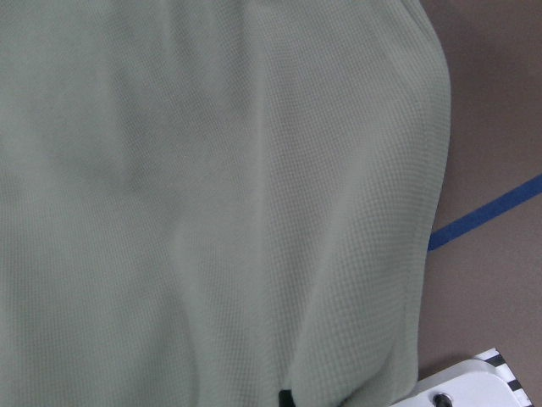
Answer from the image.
The scene depth at the surface at 2,19 is 298 millimetres.
The scene depth at the surface at 140,135 is 279 millimetres.
The scene depth at the surface at 169,110 is 274 millimetres.
The scene depth at the surface at 494,359 is 253 millimetres.
